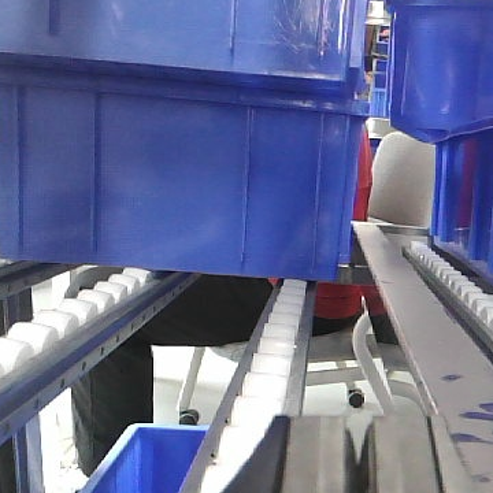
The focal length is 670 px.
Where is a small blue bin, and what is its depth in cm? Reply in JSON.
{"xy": [171, 175], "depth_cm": 61.2}
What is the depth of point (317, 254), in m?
0.643
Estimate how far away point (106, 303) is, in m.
0.558
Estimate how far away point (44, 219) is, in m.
0.615
